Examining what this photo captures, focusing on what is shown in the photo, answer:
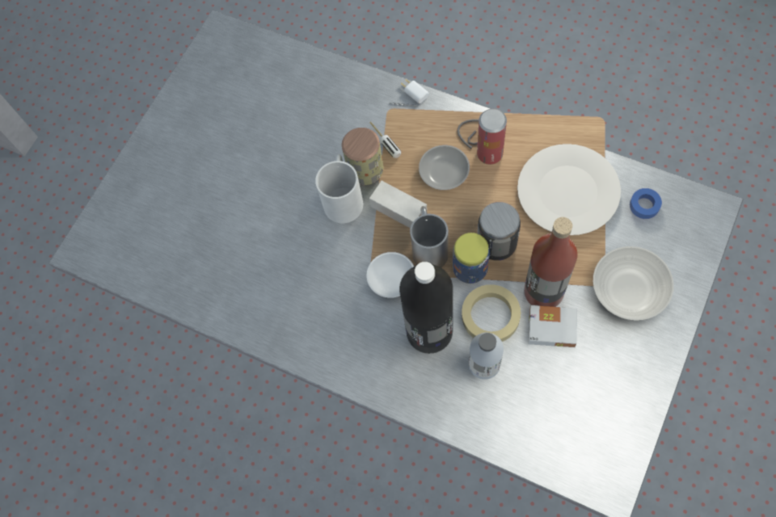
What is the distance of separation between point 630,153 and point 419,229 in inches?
51.26

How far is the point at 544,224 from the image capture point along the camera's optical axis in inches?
65.62

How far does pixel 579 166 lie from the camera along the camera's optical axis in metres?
1.72

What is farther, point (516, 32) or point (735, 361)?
point (516, 32)

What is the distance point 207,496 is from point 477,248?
1251 mm

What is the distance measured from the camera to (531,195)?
5.563 ft

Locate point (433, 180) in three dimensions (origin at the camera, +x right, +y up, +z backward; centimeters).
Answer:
(9.2, 15.7, -173.0)

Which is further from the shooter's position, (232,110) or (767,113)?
(767,113)

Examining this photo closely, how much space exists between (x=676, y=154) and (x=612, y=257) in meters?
1.21

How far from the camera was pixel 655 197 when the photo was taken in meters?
1.67

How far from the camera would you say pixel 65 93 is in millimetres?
2925

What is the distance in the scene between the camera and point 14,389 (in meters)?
2.53

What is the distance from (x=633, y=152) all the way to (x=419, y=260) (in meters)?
1.32

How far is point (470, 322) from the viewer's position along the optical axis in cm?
159.2

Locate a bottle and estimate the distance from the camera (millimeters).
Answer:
(485, 355), 1468 millimeters

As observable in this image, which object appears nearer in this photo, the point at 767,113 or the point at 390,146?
the point at 390,146

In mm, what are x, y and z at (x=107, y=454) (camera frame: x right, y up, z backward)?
(-798, -558, -2441)

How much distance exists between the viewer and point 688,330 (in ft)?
5.19
